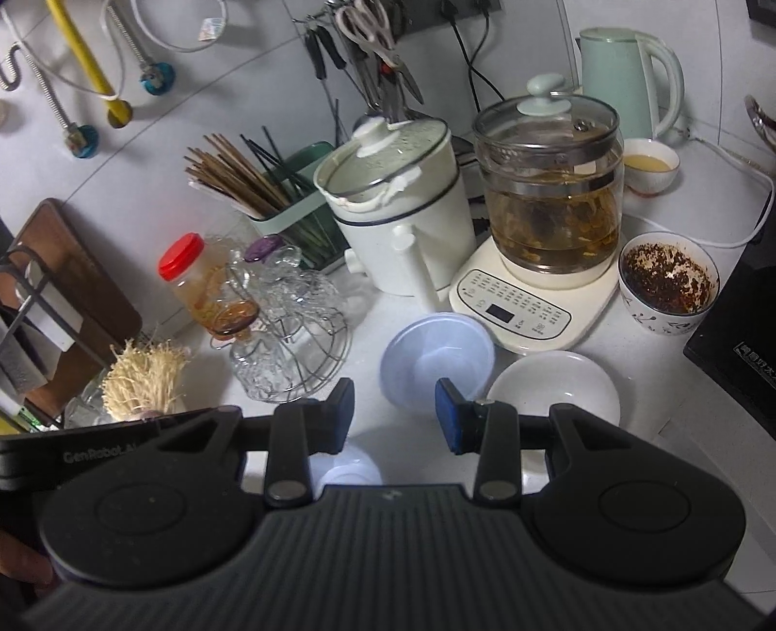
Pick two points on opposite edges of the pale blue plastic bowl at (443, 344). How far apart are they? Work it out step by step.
Real size ≈ 12.0 cm
Edge pixels: (379, 385), (492, 341)
Size in pixels = √((492 − 379)² + (385 − 341)²) = 121 px
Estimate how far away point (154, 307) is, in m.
0.56
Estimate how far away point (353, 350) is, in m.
0.45
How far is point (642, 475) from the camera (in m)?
0.05
